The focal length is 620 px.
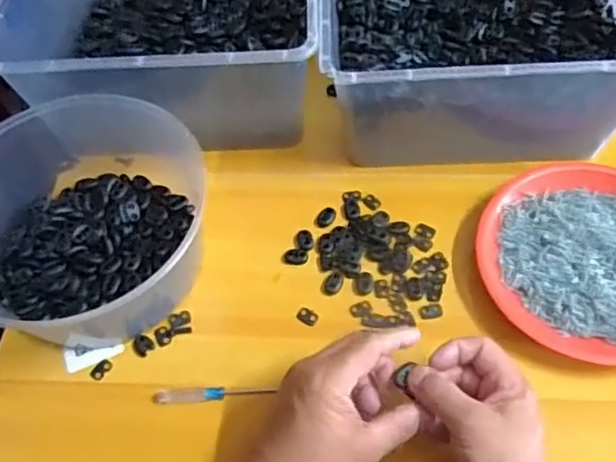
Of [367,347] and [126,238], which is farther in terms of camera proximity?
[126,238]

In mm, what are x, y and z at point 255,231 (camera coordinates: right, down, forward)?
(-49, 0, 589)

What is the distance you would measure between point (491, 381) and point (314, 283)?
0.611 feet

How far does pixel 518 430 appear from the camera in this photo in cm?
39.0

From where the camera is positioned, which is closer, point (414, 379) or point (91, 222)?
point (414, 379)

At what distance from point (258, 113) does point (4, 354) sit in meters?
0.318

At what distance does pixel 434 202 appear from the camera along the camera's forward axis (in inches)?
23.55

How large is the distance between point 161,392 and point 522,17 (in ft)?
1.708

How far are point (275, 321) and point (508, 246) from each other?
21.7 centimetres

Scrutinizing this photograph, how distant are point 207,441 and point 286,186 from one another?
25.7 cm

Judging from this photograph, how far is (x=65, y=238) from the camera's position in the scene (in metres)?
0.569

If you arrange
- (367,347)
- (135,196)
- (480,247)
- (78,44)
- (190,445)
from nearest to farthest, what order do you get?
1. (367,347)
2. (190,445)
3. (480,247)
4. (135,196)
5. (78,44)

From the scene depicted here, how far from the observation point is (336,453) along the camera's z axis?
40.7 cm

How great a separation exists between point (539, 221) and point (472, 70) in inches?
6.07

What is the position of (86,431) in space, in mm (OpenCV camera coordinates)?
(-179, 162, 502)

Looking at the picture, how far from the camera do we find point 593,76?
51.5 cm

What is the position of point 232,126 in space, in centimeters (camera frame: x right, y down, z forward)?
(-7.4, -10.3, 61.7)

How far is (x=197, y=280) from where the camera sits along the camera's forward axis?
567mm

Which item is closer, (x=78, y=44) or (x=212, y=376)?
(x=212, y=376)

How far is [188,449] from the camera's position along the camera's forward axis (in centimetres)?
48.6

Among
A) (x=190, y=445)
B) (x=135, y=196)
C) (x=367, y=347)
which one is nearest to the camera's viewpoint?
(x=367, y=347)

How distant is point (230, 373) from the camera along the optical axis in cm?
53.0

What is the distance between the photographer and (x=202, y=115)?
2.004 feet
